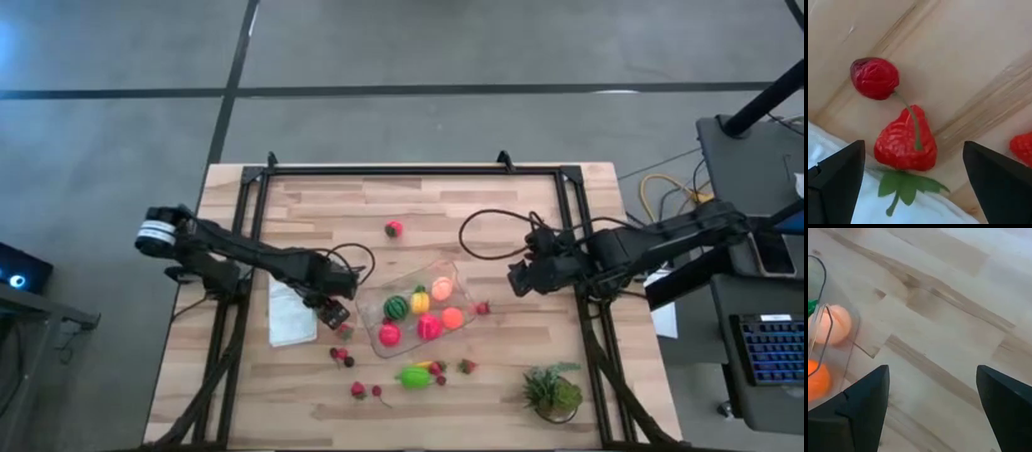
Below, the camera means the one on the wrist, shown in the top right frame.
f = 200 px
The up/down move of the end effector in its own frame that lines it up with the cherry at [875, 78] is 3.9 cm up.
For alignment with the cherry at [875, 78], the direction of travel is left.
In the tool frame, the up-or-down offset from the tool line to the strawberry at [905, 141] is 0.7 cm up.
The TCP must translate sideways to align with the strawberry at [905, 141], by 0.6 cm left.
